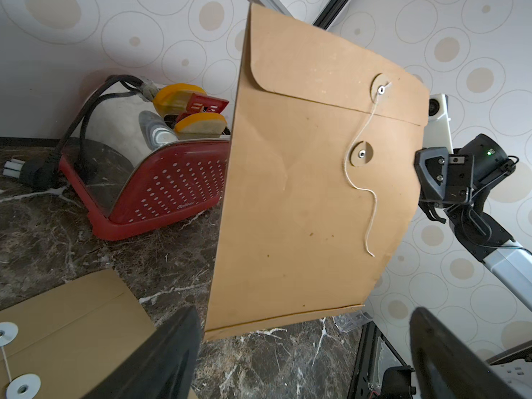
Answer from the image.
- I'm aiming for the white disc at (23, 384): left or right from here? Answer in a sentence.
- In this image, the white disc at (23, 384) sits on the gripper's left.
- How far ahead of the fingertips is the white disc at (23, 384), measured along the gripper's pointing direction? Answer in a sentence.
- The gripper's remaining advance to be level with the white disc at (23, 384) is 71 mm.
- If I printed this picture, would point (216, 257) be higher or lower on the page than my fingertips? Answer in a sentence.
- In the picture, point (216, 257) appears higher than the fingertips.
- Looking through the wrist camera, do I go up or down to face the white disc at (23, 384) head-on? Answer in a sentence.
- As shown by the wrist cam, the gripper reaches the white disc at (23, 384) in aim by moving down.
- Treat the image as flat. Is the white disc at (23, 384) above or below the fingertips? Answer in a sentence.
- The white disc at (23, 384) appears below the fingertips in the image.
